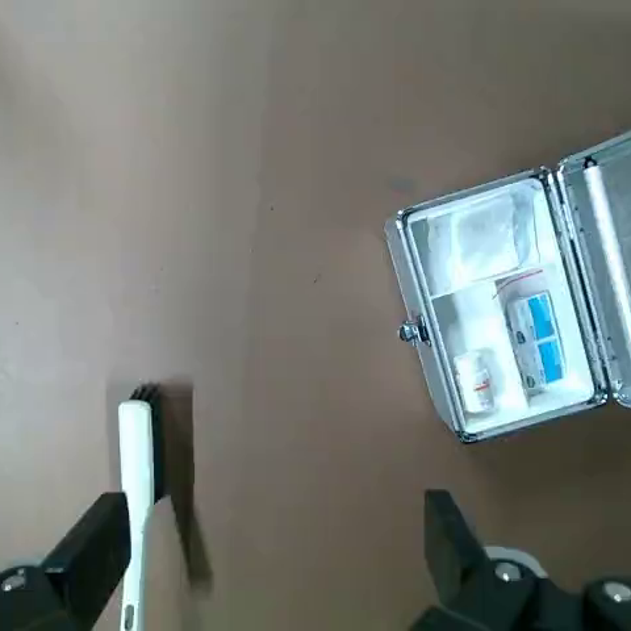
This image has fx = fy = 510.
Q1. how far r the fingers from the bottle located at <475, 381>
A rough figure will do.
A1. Roughly 405 mm.

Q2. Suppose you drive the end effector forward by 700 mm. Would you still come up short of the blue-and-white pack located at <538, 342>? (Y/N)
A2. N.

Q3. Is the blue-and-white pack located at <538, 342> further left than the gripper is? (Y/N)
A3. N.

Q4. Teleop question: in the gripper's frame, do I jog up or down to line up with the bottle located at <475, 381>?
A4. Down.

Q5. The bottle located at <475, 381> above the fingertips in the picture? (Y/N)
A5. Y.

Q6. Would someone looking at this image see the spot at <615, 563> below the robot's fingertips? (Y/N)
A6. Y.

